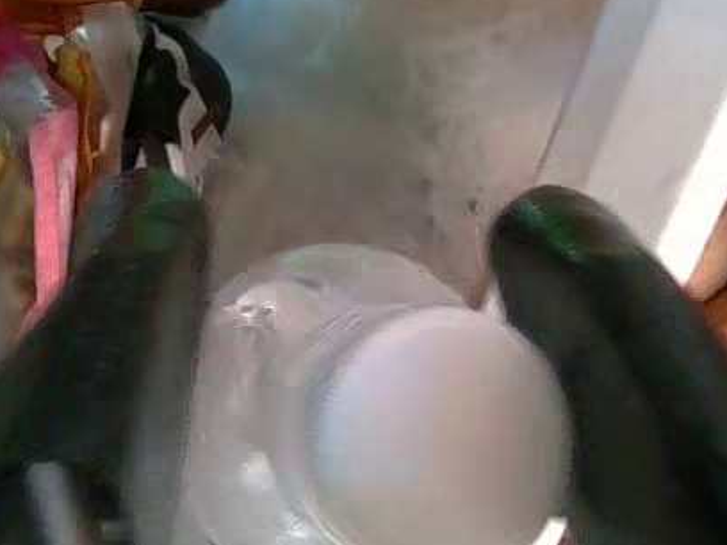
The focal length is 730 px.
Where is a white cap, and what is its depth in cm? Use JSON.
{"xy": [437, 453], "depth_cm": 7.5}
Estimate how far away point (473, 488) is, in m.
0.075
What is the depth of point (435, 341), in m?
0.078
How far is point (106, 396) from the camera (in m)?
0.059
